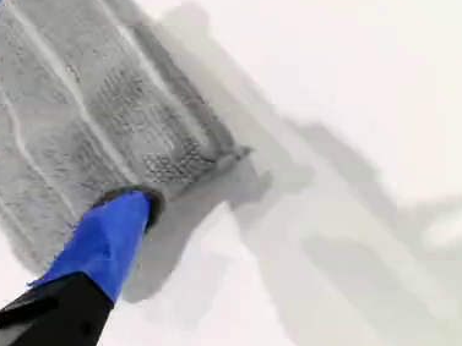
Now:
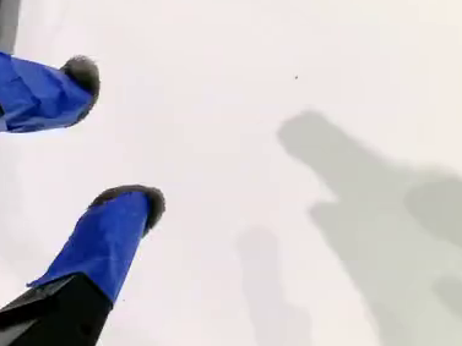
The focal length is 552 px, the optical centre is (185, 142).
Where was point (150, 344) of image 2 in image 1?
out of view
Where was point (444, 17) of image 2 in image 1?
out of view
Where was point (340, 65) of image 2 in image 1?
out of view
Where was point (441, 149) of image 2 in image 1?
out of view
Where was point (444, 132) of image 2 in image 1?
out of view
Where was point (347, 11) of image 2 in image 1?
out of view
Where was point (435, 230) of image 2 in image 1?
out of view
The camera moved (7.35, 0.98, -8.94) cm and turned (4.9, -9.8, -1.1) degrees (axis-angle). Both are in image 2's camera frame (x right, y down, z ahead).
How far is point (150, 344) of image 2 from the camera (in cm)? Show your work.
Match in image 1: out of view, so can't triangulate
Depth ≈ 26.8 cm
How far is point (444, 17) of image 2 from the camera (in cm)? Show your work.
Match in image 1: out of view, so can't triangulate
Depth ≈ 15.9 cm
